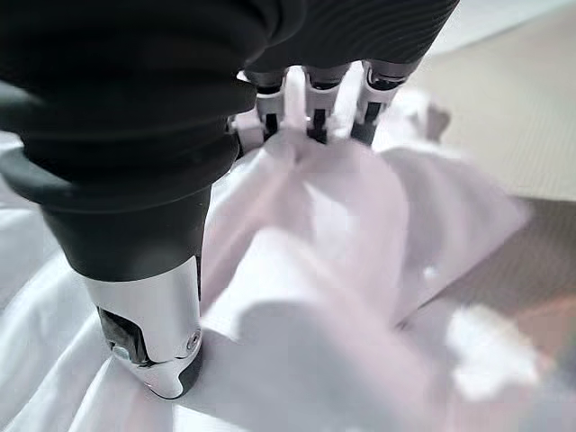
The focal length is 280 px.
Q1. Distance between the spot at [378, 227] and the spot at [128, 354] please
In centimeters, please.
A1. It's about 10.5 centimeters.

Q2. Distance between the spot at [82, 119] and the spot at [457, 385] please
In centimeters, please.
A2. It's about 11.5 centimeters.

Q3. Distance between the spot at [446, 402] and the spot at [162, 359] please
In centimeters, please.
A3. It's about 8.3 centimeters.

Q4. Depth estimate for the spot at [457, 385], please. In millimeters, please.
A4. I'd say 87 millimeters.

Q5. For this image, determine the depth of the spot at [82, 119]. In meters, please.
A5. About 0.041 meters.

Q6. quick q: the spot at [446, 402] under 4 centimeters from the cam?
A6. No

